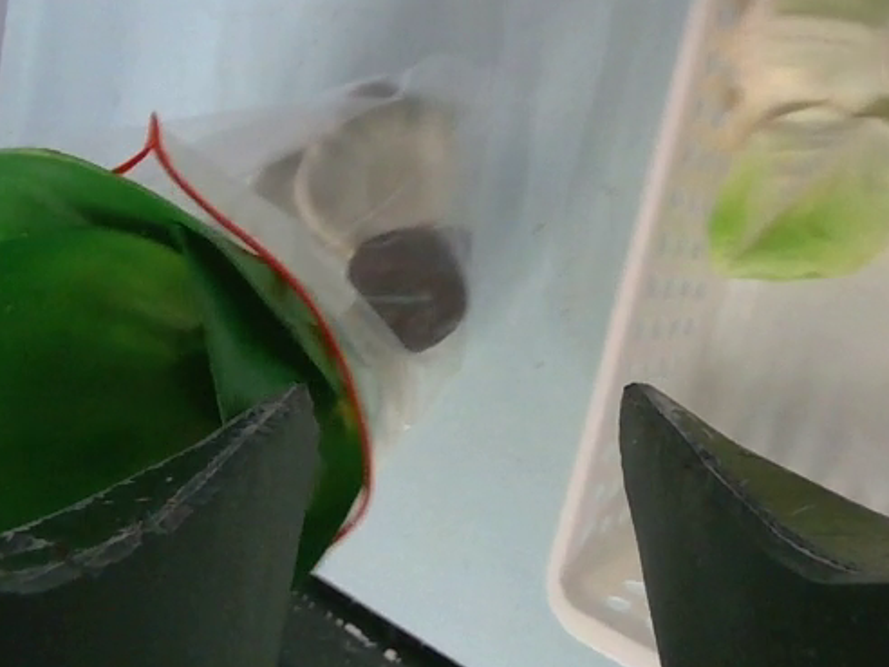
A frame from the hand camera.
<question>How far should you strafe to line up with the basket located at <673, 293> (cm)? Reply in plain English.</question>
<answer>The sideways correction needed to align the end effector with the basket located at <673, 293> is 7.2cm to the right.</answer>
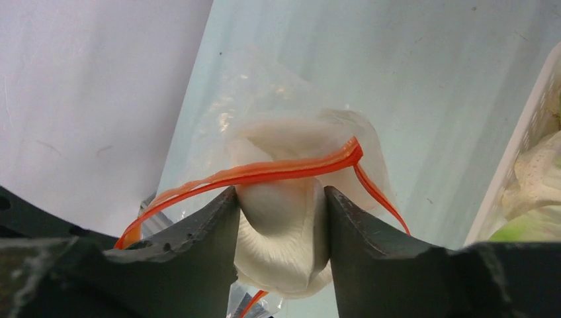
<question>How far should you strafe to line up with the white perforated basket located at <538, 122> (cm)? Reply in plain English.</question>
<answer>The sideways correction needed to align the end effector with the white perforated basket located at <538, 122> is 18.7cm to the right.</answer>
